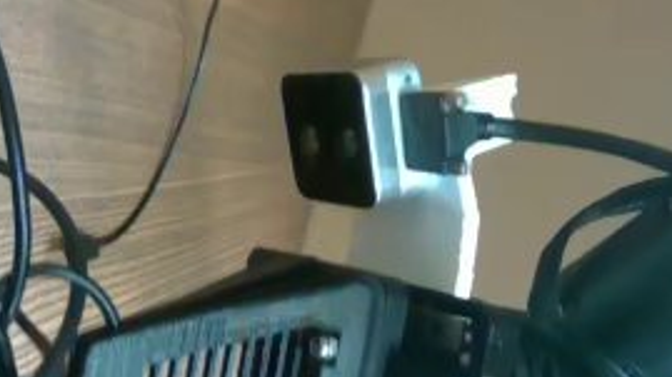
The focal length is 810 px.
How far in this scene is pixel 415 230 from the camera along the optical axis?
247mm

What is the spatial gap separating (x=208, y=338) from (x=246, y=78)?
1.418ft

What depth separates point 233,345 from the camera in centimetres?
20.7

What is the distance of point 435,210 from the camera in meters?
0.24

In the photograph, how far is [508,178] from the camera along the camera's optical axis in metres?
0.91

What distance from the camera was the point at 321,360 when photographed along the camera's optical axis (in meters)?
0.21

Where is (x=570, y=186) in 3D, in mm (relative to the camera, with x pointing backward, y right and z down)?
(-900, 259, -1)

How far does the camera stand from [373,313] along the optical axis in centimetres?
21.9

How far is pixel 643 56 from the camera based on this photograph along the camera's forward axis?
0.88 m

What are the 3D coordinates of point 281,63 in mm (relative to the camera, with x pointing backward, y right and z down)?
(-684, -45, -100)

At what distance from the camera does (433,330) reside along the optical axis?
0.734 ft

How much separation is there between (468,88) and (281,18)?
0.43 m

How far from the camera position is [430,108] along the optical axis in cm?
23.2

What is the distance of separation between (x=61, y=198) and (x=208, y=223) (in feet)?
0.76

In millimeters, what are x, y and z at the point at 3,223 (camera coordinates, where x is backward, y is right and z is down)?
(-367, -150, 16)

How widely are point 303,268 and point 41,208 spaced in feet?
0.68

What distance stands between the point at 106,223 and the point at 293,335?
0.28m

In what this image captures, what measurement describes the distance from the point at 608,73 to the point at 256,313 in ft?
2.52
